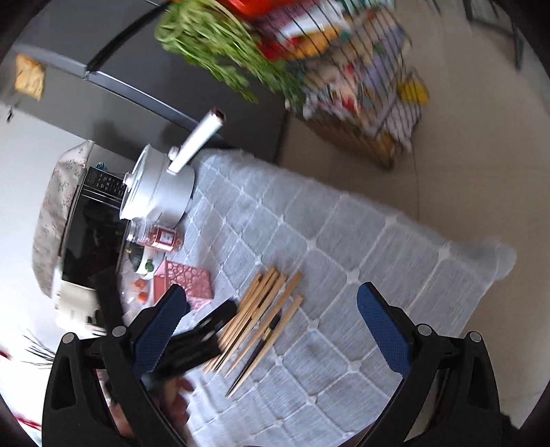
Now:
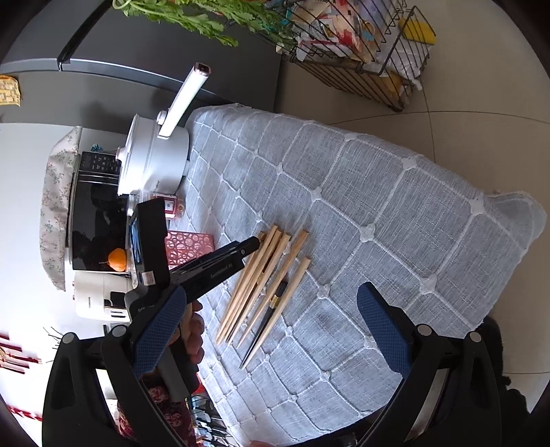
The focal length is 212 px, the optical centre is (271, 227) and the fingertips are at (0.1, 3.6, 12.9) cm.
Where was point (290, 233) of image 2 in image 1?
[286, 275]
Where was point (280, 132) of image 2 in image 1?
[284, 187]
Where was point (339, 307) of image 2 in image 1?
[326, 338]
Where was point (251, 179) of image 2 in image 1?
[253, 225]
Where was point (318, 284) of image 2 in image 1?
[309, 318]
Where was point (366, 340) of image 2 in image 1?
[350, 365]
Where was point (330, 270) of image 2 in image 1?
[319, 306]
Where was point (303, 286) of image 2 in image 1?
[295, 320]
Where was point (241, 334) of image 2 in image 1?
[231, 364]
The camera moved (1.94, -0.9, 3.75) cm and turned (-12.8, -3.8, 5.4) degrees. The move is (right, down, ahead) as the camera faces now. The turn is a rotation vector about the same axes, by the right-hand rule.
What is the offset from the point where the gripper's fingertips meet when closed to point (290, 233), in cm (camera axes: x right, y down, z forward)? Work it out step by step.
In image 1: (286, 275)
Lens distortion: small
With the camera's turn undone = (286, 275) rotated by (12.8, 3.8, -5.4) degrees = (302, 225)
Shift in x = 302 − 290 = 12 px
Pixels from centre = 302 − 271 = 31 px
Depth = (focal length × move right − pixels from centre × move ahead) ÷ shift = (212 × 1.94 − 31 × 3.75) ÷ 12 = (411.28 − 116.25) ÷ 12 = 295.03 ÷ 12 = 24.6 cm
Right of the camera = (x − centre x) × depth ÷ focal length = (290 − 271) × 24.6 ÷ 212 = 2.2 cm
Down from the camera = (y − centre y) × depth ÷ focal length = (233 − 227) × 24.6 ÷ 212 = 0.7 cm
From the fingertips = (right, down, depth) − fingertips = (2.2, 0.7, 24.6) − (0.1, 3.6, 12.9) = (2.1, -2.9, 11.7) cm
Is that point where the fingertips would close? no
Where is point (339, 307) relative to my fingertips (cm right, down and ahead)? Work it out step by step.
In image 1: (326, 338)
Lens distortion: too large to triangulate
Estimated depth ≈ 18.3 cm
Right of the camera ≈ 6.5 cm
Down from the camera ≈ 7.6 cm
From the fingertips = (right, down, depth) − fingertips = (6.5, 7.6, 18.3) − (0.1, 3.6, 12.9) = (6.4, 4.0, 5.4) cm
Is that point where the fingertips would close? no
